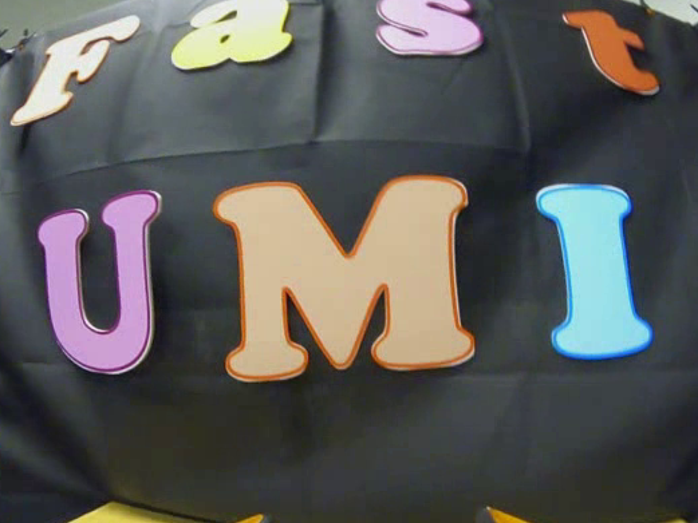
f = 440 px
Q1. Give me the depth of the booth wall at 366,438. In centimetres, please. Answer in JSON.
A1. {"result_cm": 54.6}

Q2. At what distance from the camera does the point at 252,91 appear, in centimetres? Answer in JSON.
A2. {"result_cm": 60.8}

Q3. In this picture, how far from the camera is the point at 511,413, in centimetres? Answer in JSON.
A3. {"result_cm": 52.4}

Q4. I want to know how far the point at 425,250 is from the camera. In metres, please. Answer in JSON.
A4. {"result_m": 0.566}

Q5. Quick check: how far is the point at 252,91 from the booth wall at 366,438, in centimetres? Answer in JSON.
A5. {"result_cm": 60.7}

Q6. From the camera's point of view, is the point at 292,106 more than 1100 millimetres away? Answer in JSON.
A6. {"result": false}

